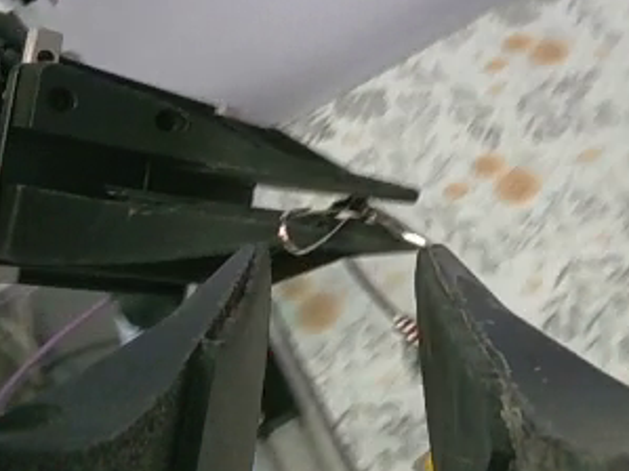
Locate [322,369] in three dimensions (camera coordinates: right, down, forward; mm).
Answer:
(7, 103, 658)

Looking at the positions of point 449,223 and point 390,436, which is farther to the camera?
point 449,223

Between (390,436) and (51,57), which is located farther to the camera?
(390,436)

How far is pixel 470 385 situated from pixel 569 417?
1.7 centimetres

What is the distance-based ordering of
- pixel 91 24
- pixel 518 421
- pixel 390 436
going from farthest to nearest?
pixel 91 24 → pixel 390 436 → pixel 518 421

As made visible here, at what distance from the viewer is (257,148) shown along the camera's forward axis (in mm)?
254

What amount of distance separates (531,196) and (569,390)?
0.631 m

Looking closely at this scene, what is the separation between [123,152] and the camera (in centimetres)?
25.0

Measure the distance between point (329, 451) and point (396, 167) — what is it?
0.284 m

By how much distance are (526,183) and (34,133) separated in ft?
1.748

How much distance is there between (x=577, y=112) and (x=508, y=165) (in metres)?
0.084

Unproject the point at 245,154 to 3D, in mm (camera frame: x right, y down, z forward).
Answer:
(-21, -25, 253)

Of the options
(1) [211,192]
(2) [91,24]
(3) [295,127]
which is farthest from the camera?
(3) [295,127]

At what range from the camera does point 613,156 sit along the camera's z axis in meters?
0.686

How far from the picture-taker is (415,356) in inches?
24.90

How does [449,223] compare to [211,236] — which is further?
[449,223]

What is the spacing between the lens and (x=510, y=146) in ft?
2.429

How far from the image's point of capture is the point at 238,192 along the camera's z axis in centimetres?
29.0

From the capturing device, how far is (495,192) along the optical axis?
0.711m

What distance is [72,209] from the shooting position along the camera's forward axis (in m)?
0.241

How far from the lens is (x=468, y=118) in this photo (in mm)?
784

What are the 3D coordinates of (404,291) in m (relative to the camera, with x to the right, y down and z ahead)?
(0.074, 0.044, 0.677)

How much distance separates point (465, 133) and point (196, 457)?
719 millimetres
